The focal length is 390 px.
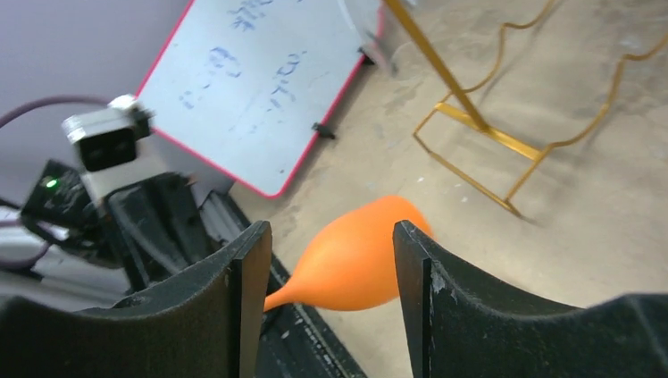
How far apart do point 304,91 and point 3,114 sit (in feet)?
1.586

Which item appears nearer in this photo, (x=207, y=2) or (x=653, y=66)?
(x=653, y=66)

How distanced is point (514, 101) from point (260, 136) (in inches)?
15.39

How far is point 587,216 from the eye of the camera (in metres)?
0.359

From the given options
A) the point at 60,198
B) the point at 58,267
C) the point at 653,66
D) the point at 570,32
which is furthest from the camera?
the point at 58,267

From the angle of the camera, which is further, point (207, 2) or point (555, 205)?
point (207, 2)

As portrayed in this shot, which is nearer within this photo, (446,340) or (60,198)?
(446,340)

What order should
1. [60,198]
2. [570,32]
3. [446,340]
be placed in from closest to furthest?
[446,340]
[60,198]
[570,32]

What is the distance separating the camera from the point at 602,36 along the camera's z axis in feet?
1.384

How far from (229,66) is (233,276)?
24.20 inches

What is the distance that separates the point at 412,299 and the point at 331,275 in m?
0.164

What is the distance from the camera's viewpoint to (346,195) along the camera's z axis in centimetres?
58.4

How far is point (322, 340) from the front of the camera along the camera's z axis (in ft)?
1.644

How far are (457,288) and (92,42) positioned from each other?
29.58 inches

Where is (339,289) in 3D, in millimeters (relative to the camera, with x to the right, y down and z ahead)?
(4, 70, 273)

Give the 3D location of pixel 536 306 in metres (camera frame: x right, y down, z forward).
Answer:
(0.036, 0.021, 0.068)

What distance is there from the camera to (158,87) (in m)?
0.643

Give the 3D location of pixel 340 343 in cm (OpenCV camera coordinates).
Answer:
(0.8, 19.2, 48.2)

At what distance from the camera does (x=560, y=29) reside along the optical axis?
18.13 inches

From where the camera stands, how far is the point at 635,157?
1.157 ft

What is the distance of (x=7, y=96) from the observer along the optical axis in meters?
0.611

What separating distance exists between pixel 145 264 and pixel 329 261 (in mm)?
143

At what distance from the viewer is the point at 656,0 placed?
0.399 m
